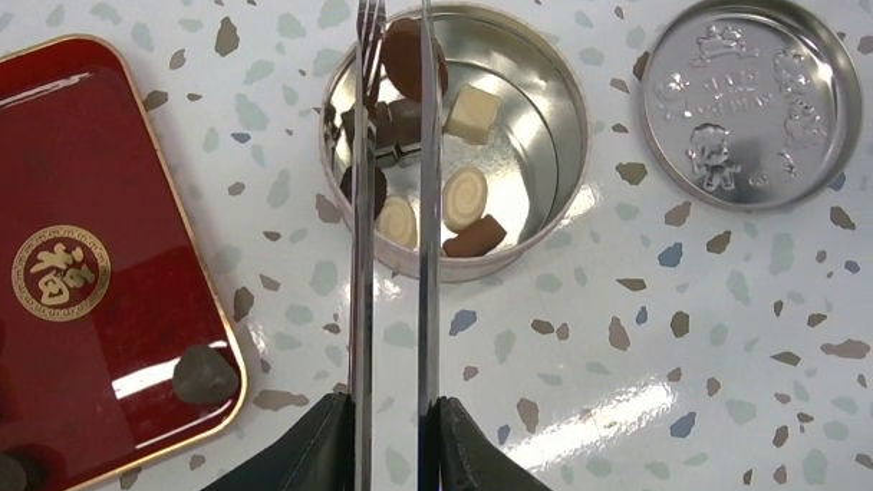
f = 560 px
Q1. If a robot asked for the item further right, in the camera's view, chose wrongly, which did it take, the tin lid seen at column 750, row 95 or the cream-white cube seen at column 475, row 108?
A1. the cream-white cube

Q2. Cutting the print down the middle and keeping only the left piece, would you still have most of the red tray seen at column 61, row 170?
A2. yes

Q3. If the cream-white cube seen at column 475, row 108 is tapped gently on its right side as the camera sees it, so it shifts a bit, are the tin lid seen at column 750, row 95 and the cream-white cube seen at column 475, row 108 closer together or further apart afterwards?
A3. further apart

